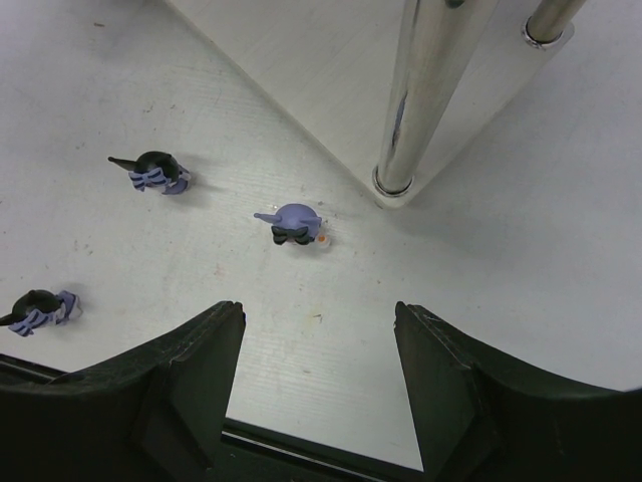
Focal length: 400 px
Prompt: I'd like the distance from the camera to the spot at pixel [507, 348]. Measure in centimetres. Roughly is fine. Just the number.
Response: 33

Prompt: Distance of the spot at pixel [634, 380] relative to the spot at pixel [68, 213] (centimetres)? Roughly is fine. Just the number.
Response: 53

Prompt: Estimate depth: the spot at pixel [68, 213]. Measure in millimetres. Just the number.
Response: 388

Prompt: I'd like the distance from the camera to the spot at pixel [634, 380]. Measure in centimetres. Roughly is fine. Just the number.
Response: 32

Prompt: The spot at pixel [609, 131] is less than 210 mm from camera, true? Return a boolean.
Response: false

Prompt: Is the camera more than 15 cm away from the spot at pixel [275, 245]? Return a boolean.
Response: true

